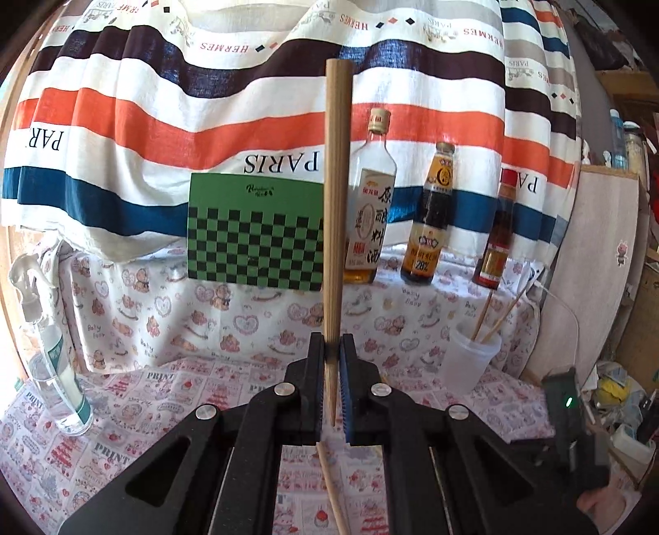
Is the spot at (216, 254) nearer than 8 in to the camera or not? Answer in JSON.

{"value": false}

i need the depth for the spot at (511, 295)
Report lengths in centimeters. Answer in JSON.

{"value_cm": 43.7}

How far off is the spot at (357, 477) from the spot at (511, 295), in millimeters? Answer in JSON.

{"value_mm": 461}

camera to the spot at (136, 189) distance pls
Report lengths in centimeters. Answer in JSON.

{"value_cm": 26.1}

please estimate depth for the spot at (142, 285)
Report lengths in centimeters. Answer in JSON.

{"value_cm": 29.8}

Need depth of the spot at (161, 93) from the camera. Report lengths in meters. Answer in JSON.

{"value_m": 0.239}

